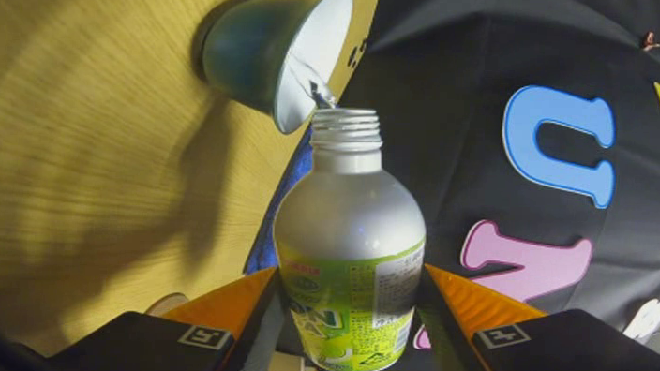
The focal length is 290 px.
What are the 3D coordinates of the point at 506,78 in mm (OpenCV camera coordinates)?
(407, -282, 515)

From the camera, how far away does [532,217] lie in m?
0.455

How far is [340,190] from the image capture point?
0.351 feet

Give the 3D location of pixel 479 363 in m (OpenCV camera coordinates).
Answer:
(0.042, 0.060, 0.056)

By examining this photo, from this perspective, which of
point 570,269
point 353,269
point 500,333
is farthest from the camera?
point 570,269

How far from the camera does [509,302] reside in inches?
3.53

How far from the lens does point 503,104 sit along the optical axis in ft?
1.665

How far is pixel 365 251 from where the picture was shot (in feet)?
0.328

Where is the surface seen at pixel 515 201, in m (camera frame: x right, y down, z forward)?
(0.363, 0.041, 0.470)

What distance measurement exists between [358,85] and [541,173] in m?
0.459

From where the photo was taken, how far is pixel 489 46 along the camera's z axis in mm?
491

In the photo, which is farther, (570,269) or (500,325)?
(570,269)

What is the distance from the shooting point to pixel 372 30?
58.6 cm

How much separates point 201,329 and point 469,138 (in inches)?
22.63

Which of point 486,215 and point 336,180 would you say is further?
point 486,215

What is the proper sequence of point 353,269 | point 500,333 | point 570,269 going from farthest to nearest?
point 570,269
point 353,269
point 500,333

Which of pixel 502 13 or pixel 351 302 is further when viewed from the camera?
pixel 502 13

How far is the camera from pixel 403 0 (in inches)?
20.08

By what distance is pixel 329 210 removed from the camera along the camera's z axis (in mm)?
104

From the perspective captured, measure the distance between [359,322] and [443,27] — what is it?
0.685 metres

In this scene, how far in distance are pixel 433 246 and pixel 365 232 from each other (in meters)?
0.441

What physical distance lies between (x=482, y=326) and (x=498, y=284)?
0.472m

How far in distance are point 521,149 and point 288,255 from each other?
1.854 feet
